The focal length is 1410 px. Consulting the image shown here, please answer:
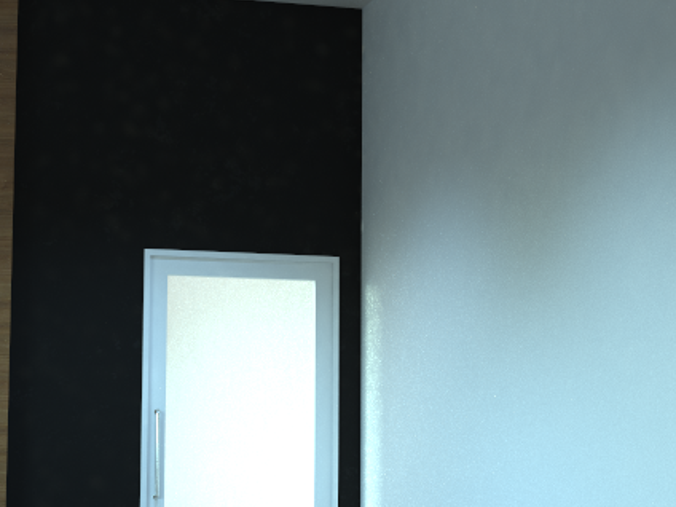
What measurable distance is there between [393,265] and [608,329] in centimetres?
246

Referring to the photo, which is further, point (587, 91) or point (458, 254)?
point (458, 254)

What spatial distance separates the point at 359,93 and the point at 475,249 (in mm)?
2035

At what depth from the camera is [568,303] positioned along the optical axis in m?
6.17

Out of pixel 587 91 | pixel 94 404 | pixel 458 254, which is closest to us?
pixel 587 91

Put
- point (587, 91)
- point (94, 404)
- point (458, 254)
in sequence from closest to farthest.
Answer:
point (587, 91)
point (458, 254)
point (94, 404)

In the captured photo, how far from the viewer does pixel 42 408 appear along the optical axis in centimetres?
795

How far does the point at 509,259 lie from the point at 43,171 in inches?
114

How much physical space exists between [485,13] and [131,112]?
230cm

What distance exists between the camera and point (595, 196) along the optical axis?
236 inches

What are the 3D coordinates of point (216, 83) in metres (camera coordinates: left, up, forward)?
(0.74, 1.02, 8.51)

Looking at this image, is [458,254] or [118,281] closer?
[458,254]

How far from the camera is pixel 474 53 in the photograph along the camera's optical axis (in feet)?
23.7

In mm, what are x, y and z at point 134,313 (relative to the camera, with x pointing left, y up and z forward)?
(1186, -348, 8180)

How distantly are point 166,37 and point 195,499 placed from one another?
9.04ft

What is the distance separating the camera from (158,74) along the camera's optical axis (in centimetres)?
840

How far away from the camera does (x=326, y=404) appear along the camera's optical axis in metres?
8.49

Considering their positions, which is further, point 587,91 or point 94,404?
point 94,404

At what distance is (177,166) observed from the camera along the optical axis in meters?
8.38

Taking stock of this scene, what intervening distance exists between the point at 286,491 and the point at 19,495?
5.21ft

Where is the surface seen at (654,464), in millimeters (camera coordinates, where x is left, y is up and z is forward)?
(-1181, -799, 5469)

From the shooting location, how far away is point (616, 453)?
18.8 feet

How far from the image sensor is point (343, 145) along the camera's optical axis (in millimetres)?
8725
